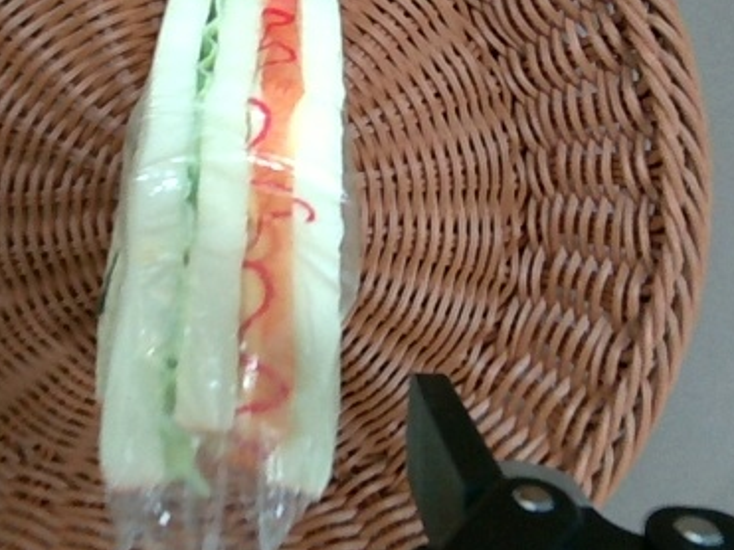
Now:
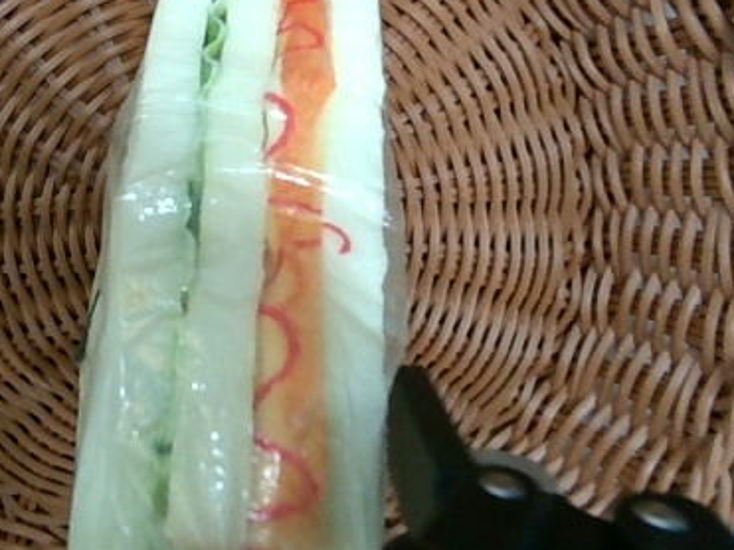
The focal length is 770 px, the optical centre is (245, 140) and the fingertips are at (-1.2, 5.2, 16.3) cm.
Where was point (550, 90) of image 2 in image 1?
[490, 96]
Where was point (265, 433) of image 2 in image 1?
[247, 351]
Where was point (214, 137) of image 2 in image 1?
[208, 132]
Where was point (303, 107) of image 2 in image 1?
[278, 109]
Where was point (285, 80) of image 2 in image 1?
[265, 87]
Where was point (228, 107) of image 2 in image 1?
[219, 109]
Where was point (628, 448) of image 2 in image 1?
[555, 396]
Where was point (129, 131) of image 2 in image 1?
[140, 128]
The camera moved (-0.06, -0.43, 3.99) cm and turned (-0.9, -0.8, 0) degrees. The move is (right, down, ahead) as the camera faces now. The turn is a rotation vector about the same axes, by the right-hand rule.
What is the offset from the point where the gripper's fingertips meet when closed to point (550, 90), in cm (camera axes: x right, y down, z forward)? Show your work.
In image 1: (490, 96)
Lens distortion: small
Corrected for the turn = (490, 96) rotated by (0.9, 0.8, 0) degrees = (502, 84)
Disparity in x = 502 - 550 = -48 px
Pixels from centre = 502 - 245 = 257 px
Depth = (focal length * move right - pixels from centre * move ahead) / disparity = (770 * (-0.06) - 257 * 3.99) / (-48) = (-46.2 - 1025.43) / (-48) = -1071.63 / (-48) = 22.3 cm
Right of the camera = (x - centre x) * depth / focal length = (550 - 245) * 22.3 / 770 = 8.8 cm
Down from the camera = (y - centre y) * depth / focal length = (90 - 140) * 22.3 / 770 = -1.4 cm
Offset = (right, down, depth) - fingertips = (8.8, -1.4, 22.3) - (-1.2, 5.2, 16.3) = (10.0, -6.6, 6.0) cm
Would the fingertips close on that exact spot? no
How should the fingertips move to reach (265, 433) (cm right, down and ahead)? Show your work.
In image 1: (247, 351)
Lens distortion: small
Corrected for the turn = (247, 351) rotated by (0.9, 0.8, 0) degrees = (258, 338)
Disparity in y = 338 - 433 = -95 px
Pixels from centre = 338 - 140 = 198 px
Depth = (focal length * move down - pixels from centre * move ahead) / disparity = (770 * (-0.43) - 198 * 3.99) / (-95) = (-331.1 - 790.02) / (-95) = -1121.12 / (-95) = 11.8 cm
Right of the camera = (x - centre x) * depth / focal length = (265 - 245) * 11.8 / 770 = 0.3 cm
Down from the camera = (y - centre y) * depth / focal length = (433 - 140) * 11.8 / 770 = 4.5 cm
Offset = (right, down, depth) - fingertips = (0.3, 4.5, 11.8) - (-1.2, 5.2, 16.3) = (1.5, -0.7, -4.5) cm
Would the fingertips close on that exact spot? maybe
